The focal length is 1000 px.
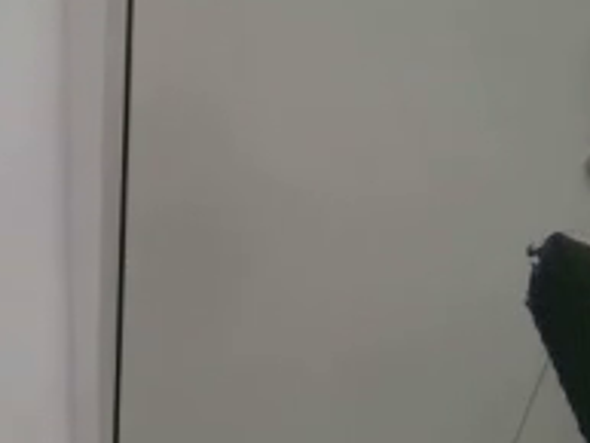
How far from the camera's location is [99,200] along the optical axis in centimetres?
37.5

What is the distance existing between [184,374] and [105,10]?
179 millimetres

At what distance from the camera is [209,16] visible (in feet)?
1.129

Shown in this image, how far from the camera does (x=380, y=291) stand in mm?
445

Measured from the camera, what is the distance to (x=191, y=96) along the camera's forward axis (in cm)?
36.0

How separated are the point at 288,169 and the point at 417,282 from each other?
9.0 cm

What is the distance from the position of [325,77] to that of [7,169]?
1.027ft

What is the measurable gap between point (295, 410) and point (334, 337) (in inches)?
1.91

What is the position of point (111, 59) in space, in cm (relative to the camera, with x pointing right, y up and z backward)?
(-6.5, 5.7, -34.1)

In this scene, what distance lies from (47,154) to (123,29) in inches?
11.76

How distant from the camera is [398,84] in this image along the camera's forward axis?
1.261 ft

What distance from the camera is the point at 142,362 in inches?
16.98

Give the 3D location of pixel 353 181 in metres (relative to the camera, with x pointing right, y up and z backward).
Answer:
(0.020, 0.016, -0.405)

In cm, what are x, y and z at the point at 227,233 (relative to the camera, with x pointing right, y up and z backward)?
(-2.9, -0.5, -40.2)

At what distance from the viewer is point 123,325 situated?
41.4 cm

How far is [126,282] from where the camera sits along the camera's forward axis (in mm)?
401

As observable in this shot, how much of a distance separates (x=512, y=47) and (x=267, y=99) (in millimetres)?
92

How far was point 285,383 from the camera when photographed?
46.5 centimetres
